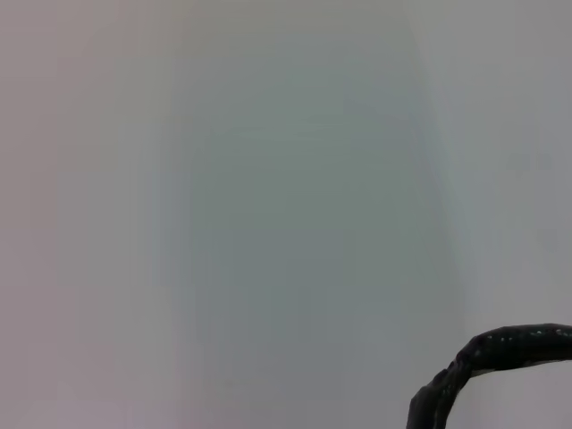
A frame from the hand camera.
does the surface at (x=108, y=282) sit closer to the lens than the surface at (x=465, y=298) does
Yes
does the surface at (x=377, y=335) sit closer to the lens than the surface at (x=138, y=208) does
No
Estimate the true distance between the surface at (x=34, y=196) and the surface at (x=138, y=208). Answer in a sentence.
The vector from the surface at (x=34, y=196) to the surface at (x=138, y=208) has a length of 57 mm.
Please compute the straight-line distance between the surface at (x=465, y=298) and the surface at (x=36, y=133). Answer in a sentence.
The estimated distance from the surface at (x=36, y=133) to the surface at (x=465, y=298) is 347 mm.
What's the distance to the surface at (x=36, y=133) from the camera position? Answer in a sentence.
The distance from the camera to the surface at (x=36, y=133) is 317 mm.
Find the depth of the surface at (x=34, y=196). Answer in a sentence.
As far as I can tell, the surface at (x=34, y=196) is 314 mm from the camera.
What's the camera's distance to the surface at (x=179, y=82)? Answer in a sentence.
From where the picture was taken, the surface at (x=179, y=82) is about 349 mm away.
